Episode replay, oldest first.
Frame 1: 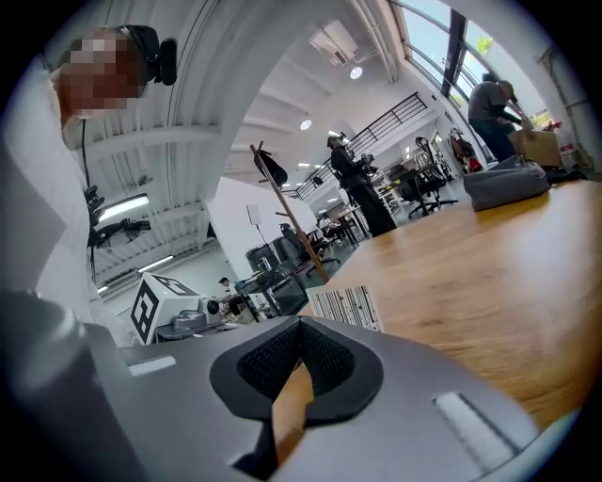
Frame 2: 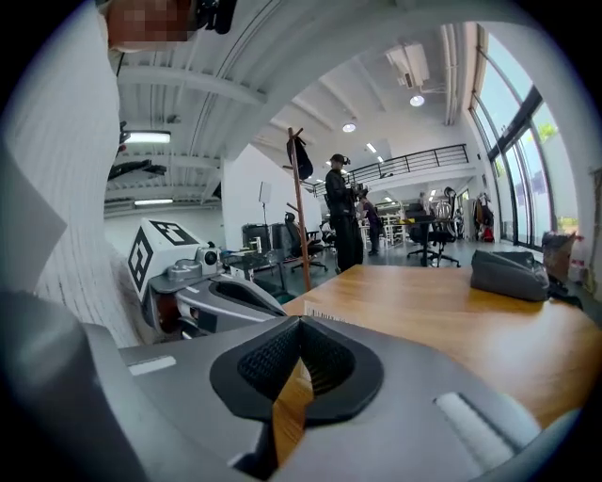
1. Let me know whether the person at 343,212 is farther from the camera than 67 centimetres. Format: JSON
{"estimate": true}
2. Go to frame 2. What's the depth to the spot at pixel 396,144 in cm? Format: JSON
{"estimate_cm": 417.8}
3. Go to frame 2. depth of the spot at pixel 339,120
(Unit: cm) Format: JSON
{"estimate_cm": 403.3}
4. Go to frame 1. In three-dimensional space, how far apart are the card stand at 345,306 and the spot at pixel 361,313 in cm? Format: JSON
{"estimate_cm": 2.0}
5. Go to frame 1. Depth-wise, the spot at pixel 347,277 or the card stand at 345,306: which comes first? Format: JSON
{"estimate": "card stand at 345,306"}
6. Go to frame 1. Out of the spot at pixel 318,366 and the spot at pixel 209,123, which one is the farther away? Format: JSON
{"estimate": "spot at pixel 209,123"}
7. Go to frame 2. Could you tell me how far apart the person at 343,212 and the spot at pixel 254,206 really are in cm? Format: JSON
{"estimate_cm": 229.1}
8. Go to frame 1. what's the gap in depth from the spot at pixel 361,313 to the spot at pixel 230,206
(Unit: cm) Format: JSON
{"estimate_cm": 289.2}
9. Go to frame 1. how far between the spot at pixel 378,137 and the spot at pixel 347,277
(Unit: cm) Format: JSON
{"estimate_cm": 620.8}
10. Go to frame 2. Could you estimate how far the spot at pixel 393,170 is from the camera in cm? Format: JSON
{"estimate_cm": 466.2}
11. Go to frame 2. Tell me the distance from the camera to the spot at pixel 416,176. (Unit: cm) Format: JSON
{"estimate_cm": 407.4}
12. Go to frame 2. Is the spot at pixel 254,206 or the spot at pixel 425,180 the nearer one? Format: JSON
{"estimate": "spot at pixel 254,206"}
